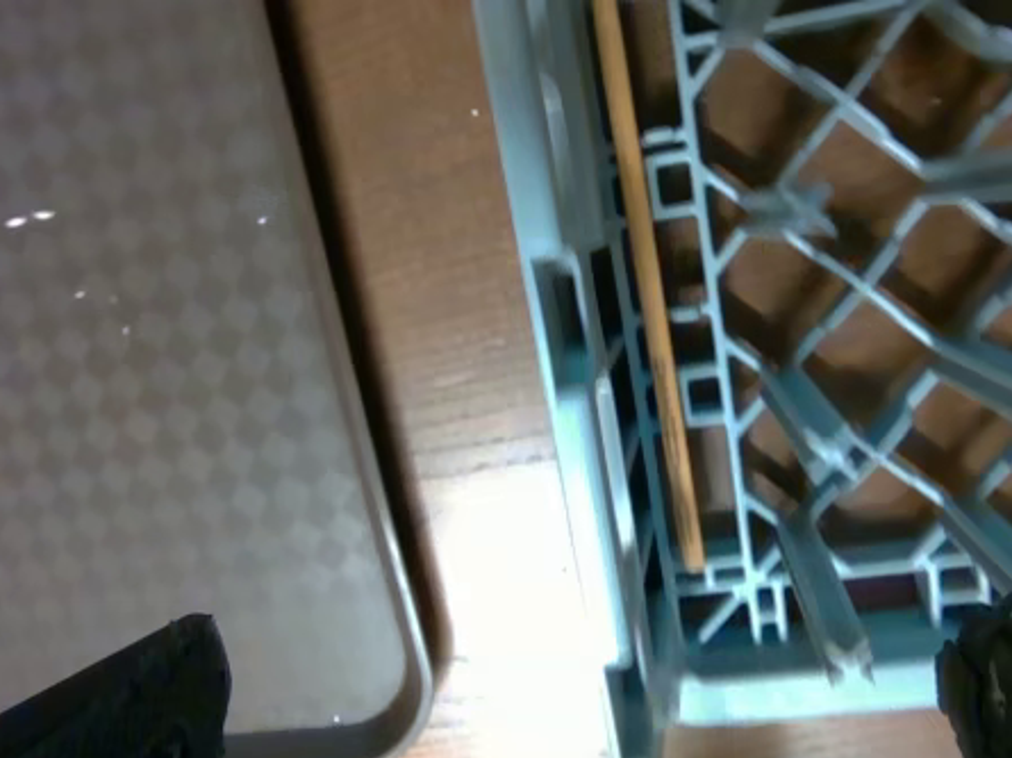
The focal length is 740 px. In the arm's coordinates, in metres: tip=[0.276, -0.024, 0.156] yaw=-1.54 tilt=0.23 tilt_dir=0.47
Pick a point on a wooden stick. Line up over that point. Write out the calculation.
Wooden stick: pixel (658, 310)
Going straight down, the gripper lands at: (606, 495)
Offset right in the picture ≈ 0.011 m
Offset up in the picture ≈ 0.035 m
Picture right, in the arm's axes = (cos(yaw), sin(yaw)) = (cos(-1.54), sin(-1.54)) = (0.031, -1.000)
Picture up, in the arm's axes = (-sin(yaw), cos(yaw)) = (1.000, 0.031)
Move = offset right · picture right + offset up · picture up = 0.011 · (0.031, -1.000) + 0.035 · (1.000, 0.031) = (0.035, -0.010) m
New position = tip + move = (0.276, -0.024) + (0.035, -0.010) = (0.311, -0.034) m
Length of the move = √(0.035² + (-0.010)²) = 0.036 m
Lined up before the move (within 0.02 m)? 0.036 ≥ 0.02, so no
